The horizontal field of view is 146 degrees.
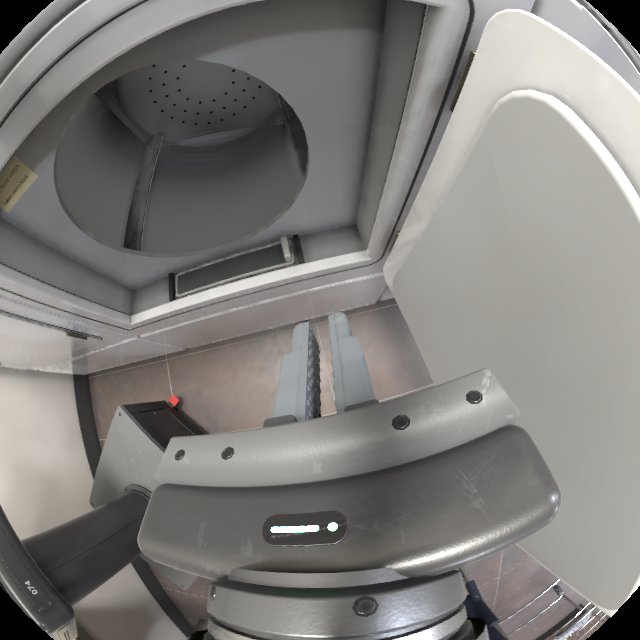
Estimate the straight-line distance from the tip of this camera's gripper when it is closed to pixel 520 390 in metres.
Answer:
0.193

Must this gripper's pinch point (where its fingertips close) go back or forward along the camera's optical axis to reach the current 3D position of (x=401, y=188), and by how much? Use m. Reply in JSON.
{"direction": "forward", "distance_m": 0.108}

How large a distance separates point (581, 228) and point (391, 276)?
35.8 cm

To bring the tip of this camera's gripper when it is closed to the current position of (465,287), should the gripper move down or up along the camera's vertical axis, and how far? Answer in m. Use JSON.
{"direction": "up", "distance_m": 0.038}

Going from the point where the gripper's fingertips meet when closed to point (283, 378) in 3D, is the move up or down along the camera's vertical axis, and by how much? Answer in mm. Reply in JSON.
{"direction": "down", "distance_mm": 19}

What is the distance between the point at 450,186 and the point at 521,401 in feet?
0.673

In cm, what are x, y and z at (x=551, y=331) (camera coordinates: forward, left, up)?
(12.3, -16.3, -0.8)

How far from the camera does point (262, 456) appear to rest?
61 mm

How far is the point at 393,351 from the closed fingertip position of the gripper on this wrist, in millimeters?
720

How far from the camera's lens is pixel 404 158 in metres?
0.212

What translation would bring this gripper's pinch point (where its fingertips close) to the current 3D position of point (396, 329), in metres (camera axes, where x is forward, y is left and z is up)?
(0.684, -0.262, -0.026)

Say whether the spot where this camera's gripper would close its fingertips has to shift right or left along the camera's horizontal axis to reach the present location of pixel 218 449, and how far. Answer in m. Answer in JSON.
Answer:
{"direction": "left", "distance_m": 0.034}

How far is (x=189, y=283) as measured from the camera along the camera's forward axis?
0.466 m

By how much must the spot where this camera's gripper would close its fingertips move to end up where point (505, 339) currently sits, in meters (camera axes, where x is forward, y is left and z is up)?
(0.025, -0.162, -0.010)

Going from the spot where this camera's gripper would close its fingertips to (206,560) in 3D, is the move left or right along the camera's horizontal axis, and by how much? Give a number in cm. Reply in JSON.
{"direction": "left", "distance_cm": 2.8}

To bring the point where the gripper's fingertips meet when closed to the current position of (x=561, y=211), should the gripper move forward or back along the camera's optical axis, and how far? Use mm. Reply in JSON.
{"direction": "back", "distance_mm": 71}

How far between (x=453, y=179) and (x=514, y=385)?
0.192 metres

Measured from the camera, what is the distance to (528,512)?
0.99 inches

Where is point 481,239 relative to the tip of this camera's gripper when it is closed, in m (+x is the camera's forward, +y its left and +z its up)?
(0.010, -0.127, 0.071)

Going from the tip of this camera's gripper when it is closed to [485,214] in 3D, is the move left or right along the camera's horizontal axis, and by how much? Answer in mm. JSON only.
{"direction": "right", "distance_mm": 122}
